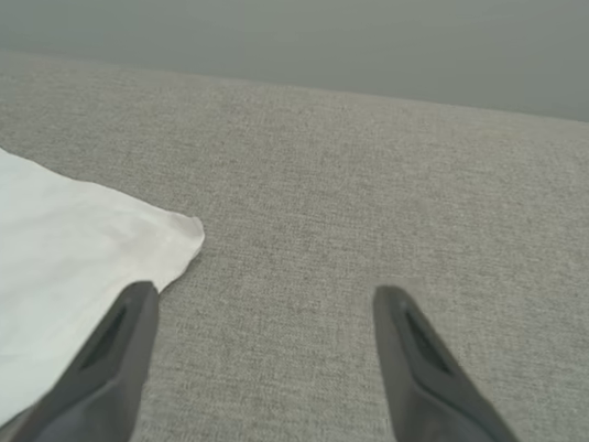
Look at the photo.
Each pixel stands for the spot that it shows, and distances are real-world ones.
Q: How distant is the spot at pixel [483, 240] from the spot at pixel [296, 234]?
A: 8.1 cm
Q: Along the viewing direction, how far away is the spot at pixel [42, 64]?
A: 34.2 cm
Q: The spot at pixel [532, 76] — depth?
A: 56.7 cm
